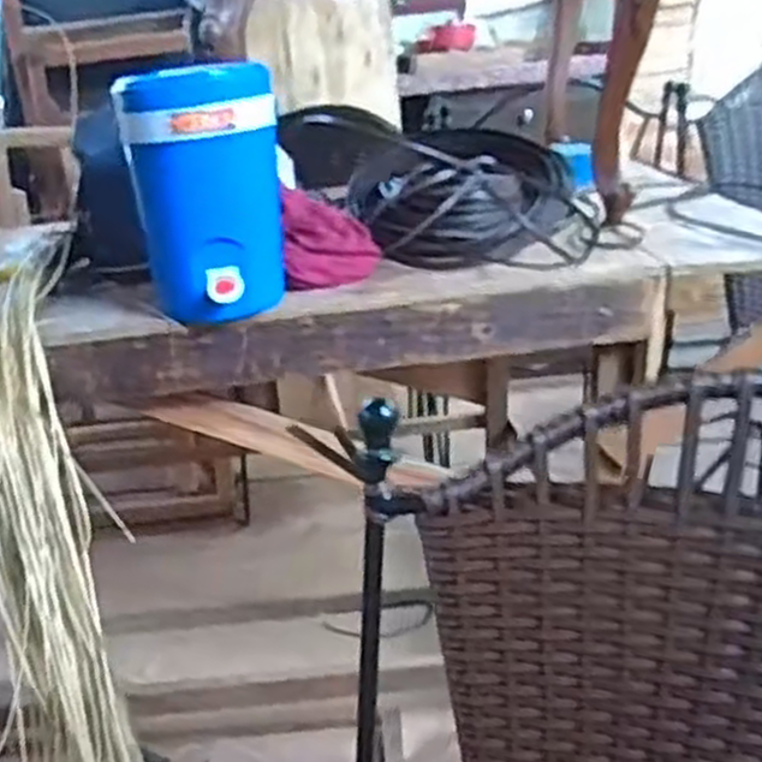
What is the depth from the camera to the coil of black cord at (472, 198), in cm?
128.1
